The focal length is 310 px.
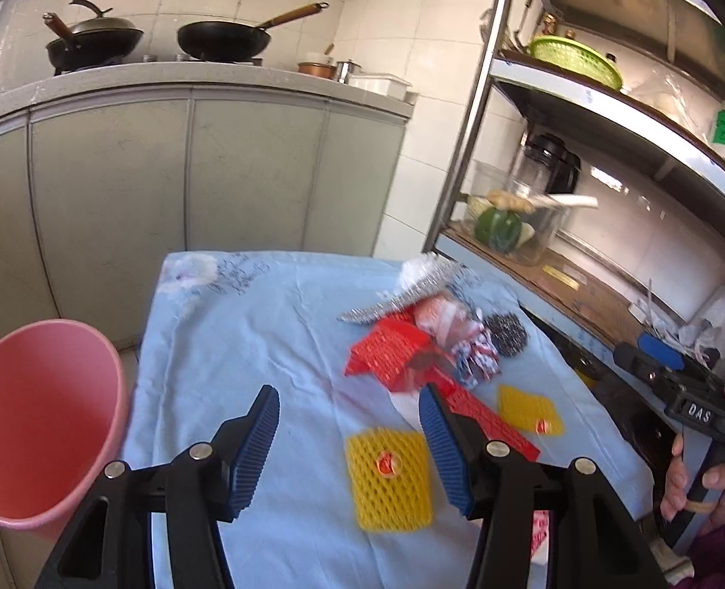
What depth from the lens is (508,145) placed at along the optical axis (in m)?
0.810

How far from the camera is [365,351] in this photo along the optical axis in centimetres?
23.7

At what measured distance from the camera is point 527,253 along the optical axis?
57.2 cm

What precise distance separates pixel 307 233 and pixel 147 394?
0.866 meters

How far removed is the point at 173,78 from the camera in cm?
45.4

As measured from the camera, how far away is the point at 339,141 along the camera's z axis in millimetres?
889

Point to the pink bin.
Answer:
(35, 424)

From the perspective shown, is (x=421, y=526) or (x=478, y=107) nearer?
(x=421, y=526)

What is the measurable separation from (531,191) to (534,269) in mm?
162

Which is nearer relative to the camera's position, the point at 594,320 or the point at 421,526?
the point at 421,526

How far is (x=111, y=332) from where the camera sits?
648 millimetres

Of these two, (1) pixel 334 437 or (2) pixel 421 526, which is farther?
(1) pixel 334 437

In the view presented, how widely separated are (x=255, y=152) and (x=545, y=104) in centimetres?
73.6

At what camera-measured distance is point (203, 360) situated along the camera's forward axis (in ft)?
0.819

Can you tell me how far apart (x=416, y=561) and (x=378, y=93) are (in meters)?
1.091

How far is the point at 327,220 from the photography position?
104.2 cm

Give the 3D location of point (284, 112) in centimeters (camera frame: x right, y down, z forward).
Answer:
(-20.1, -48.8, 70.8)

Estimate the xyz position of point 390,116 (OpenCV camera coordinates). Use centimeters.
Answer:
(10.1, -62.4, 96.2)
